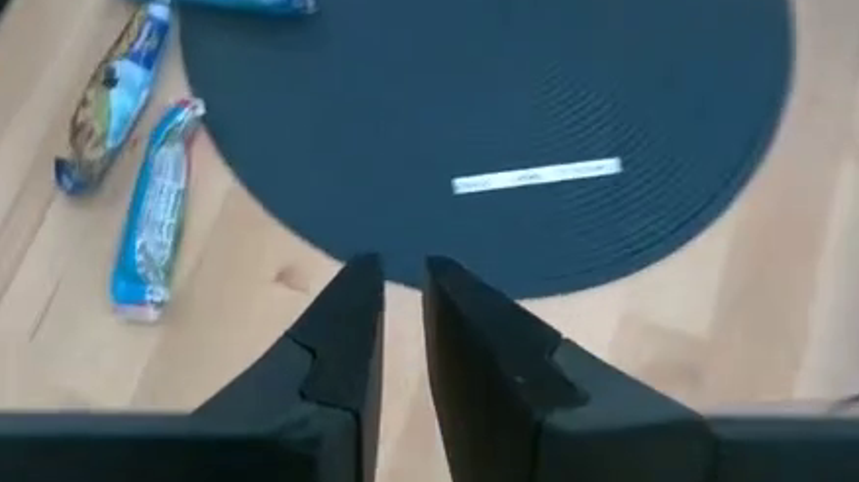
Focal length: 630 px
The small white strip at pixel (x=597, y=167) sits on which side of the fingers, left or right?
Right!
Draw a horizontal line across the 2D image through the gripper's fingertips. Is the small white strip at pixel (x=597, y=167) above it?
Yes.
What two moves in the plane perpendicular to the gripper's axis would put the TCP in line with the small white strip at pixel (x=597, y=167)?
Right 14.0 centimeters and down 6.1 centimeters.
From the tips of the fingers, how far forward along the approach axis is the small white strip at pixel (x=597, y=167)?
Roughly 25.7 centimeters.
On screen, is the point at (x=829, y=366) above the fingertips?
No.
